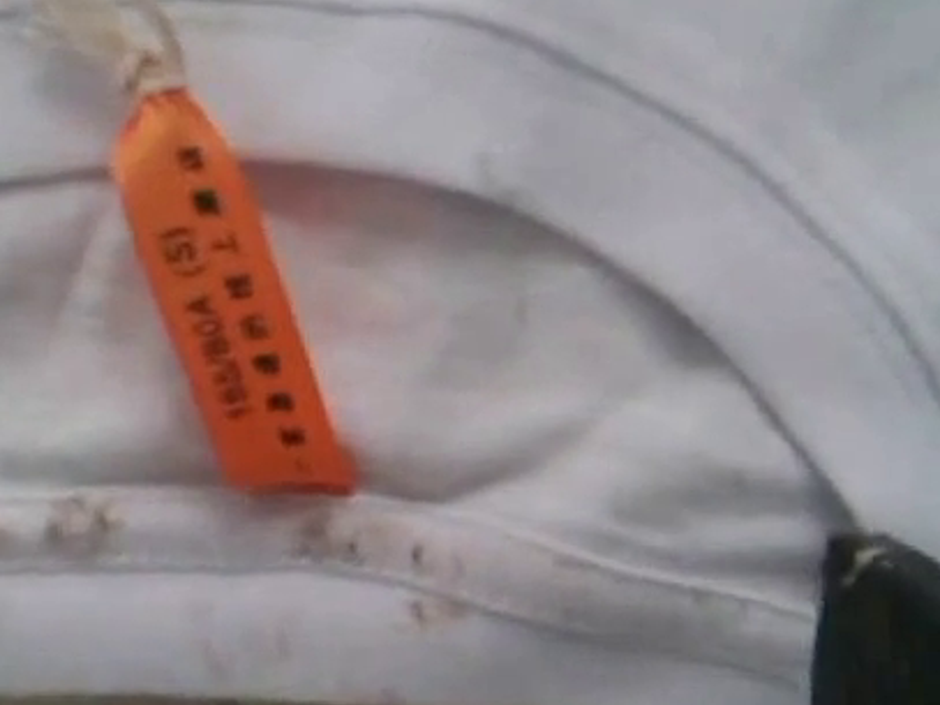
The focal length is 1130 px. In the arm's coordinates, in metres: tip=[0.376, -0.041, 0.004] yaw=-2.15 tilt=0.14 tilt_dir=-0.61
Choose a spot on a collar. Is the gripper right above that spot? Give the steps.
Collar: pixel (379, 590)
Where the gripper would land: (363, 526)
Gap right in the picture ~ 0.002 m
Gap up in the picture ~ -0.009 m
Picture right, in the arm's axes = (cos(yaw), sin(yaw)) = (cos(-2.15), sin(-2.15)) = (-0.547, -0.837)
Picture up, in the arm's axes = (-sin(yaw), cos(yaw)) = (0.837, -0.547)
Move = gap right * picture right + gap up * picture up = 0.002 * (-0.547, -0.837) + (-0.009) * (0.837, -0.547) = (-0.009, 0.003) m
Goal = tip + move = (0.376, -0.041) + (-0.009, 0.003) = (0.367, -0.038) m
Length of the move = sqrt((-0.009)**2 + 0.003**2) = 0.009 m
Lined up (within 0.02 m)? 0.009 < 0.02, so yes
